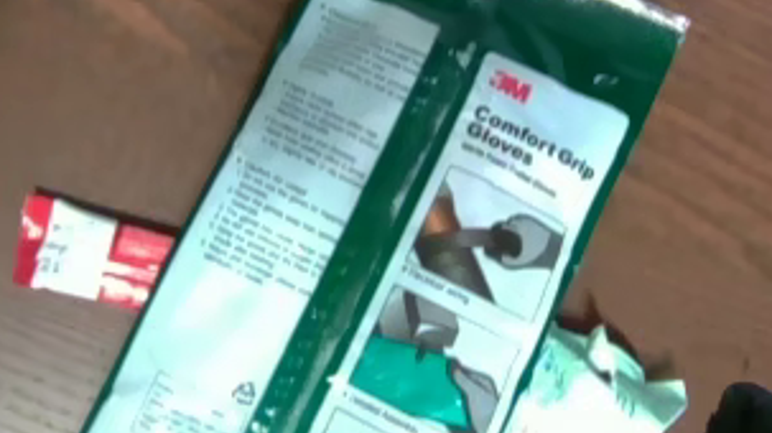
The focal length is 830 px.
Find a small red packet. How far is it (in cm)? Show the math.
Pixel: (95, 253)
Edge pixels: (77, 297), (103, 211)
Size in pixels = √((103 − 77)² + (297 − 211)²) = 90 px
Physical size ≈ 3.3 cm
Depth = focal length × physical size / size in pixels = 830 × 3.3 / 90 = 30.4 cm
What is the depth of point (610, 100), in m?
0.312
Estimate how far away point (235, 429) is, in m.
0.286
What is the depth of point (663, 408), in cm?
30.4
